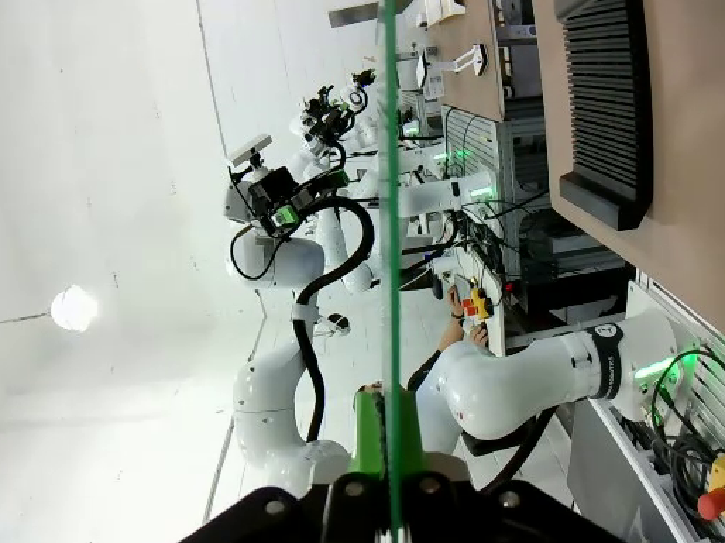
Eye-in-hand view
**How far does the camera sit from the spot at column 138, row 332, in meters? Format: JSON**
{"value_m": 5.05}

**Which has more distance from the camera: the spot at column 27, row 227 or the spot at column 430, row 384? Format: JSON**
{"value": "spot at column 27, row 227"}

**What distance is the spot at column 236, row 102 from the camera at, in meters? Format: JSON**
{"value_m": 4.31}

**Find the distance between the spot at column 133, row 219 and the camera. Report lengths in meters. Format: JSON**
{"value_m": 4.57}

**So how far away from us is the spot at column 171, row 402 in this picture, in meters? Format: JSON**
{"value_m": 4.14}

